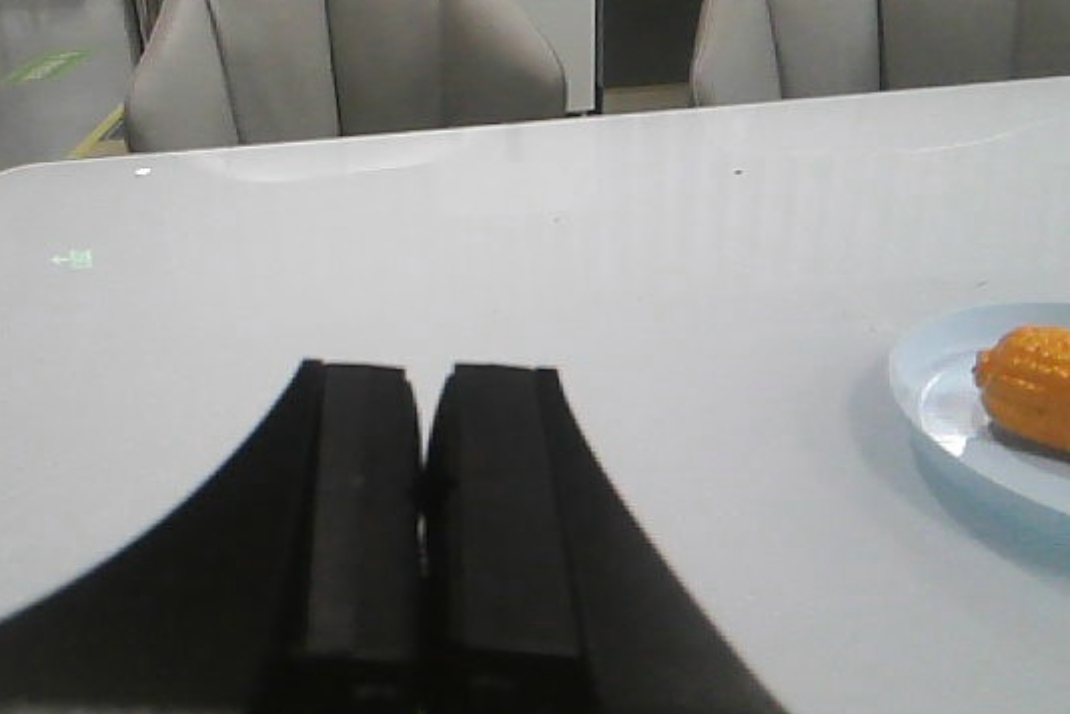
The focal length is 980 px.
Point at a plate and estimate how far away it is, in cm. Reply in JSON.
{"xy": [930, 364], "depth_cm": 47.7}
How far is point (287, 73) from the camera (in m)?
1.163
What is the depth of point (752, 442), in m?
0.435
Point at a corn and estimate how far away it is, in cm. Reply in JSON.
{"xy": [1022, 374], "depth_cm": 40.8}
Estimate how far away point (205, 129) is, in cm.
109.4
